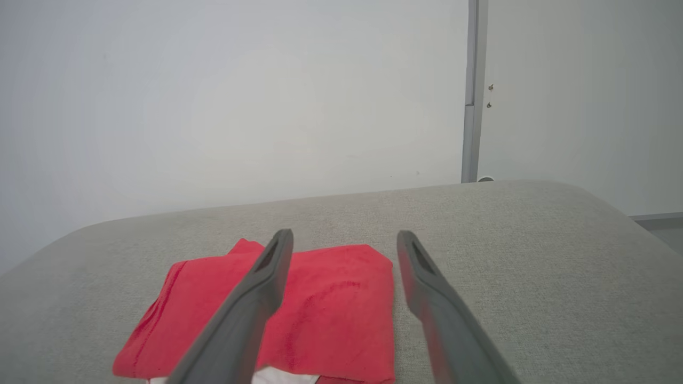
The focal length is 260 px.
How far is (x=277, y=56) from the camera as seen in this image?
550mm

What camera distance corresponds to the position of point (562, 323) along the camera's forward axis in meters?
0.206

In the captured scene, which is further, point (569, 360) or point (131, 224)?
point (131, 224)

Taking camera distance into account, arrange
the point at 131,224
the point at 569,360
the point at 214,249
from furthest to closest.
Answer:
the point at 131,224 > the point at 214,249 > the point at 569,360

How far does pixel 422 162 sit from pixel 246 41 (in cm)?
47.1

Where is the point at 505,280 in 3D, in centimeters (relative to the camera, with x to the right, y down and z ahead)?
(15.8, 8.6, 25.0)

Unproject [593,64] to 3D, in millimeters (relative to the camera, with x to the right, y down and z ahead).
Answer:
(537, -270, 533)

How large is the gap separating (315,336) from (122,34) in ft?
2.385

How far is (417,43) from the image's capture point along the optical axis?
0.521 meters

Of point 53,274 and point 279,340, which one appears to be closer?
point 279,340

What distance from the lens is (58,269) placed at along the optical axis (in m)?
0.428

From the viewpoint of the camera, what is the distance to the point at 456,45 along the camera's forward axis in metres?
0.519

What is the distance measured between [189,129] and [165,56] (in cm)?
16.5

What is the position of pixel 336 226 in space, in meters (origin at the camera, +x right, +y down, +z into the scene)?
(-0.007, 0.051, 0.376)

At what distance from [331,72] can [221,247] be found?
40.9 cm

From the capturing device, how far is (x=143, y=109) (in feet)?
2.044

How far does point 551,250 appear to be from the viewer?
0.903ft

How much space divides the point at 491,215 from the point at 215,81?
23.74 inches

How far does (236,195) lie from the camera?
0.713m

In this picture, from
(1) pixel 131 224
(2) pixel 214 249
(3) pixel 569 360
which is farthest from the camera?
(1) pixel 131 224

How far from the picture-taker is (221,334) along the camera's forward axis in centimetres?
6.1

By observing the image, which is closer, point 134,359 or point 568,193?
point 134,359

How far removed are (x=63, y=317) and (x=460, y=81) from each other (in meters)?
0.753
